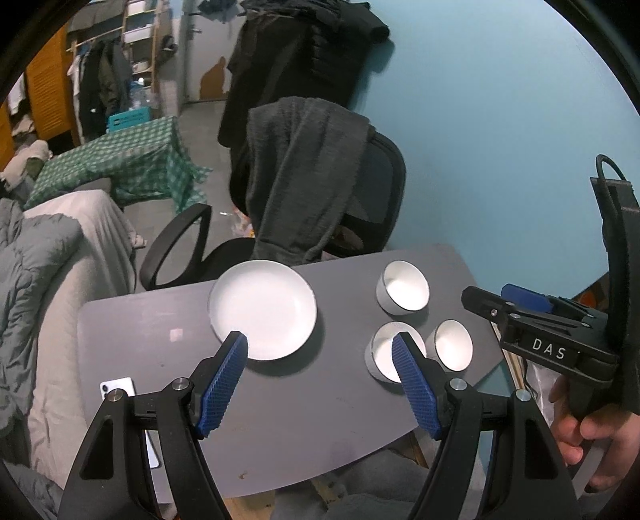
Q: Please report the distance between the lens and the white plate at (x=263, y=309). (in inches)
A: approximately 15.5 inches
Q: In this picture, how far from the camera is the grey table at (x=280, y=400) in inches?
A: approximately 13.3 inches
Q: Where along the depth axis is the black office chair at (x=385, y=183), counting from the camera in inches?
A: approximately 20.7 inches
